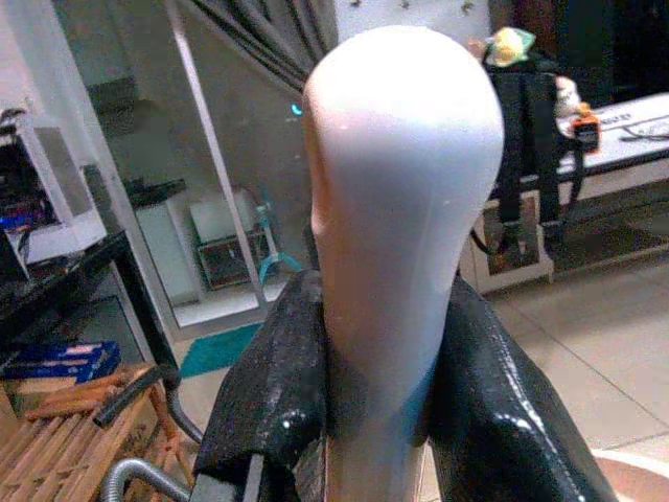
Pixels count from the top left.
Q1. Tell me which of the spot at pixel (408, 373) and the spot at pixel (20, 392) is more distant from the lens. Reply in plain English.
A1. The farther one is the spot at pixel (20, 392).

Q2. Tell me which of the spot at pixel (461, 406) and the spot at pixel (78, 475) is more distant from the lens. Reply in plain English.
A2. The farther one is the spot at pixel (78, 475).

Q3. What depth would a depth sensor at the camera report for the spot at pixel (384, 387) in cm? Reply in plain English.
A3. About 6.8 centimetres from the camera.

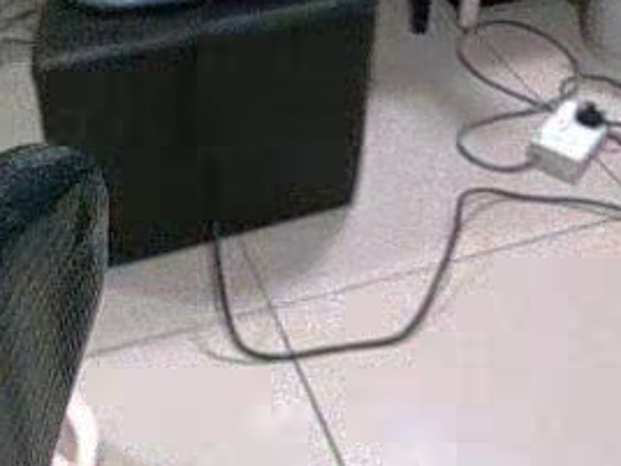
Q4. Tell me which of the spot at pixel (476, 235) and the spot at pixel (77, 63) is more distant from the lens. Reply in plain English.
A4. The farther one is the spot at pixel (476, 235).

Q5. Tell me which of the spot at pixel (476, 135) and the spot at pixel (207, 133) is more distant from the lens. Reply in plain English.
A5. The farther one is the spot at pixel (476, 135).

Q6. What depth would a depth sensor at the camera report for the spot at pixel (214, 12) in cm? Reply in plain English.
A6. About 103.3 centimetres from the camera.

